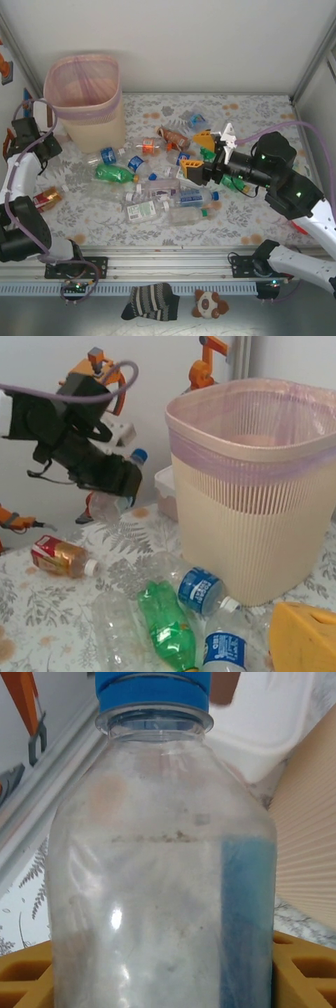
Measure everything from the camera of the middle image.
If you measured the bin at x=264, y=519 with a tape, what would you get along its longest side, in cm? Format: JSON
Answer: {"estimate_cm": 35.2}
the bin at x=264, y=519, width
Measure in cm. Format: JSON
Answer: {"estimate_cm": 25.0}
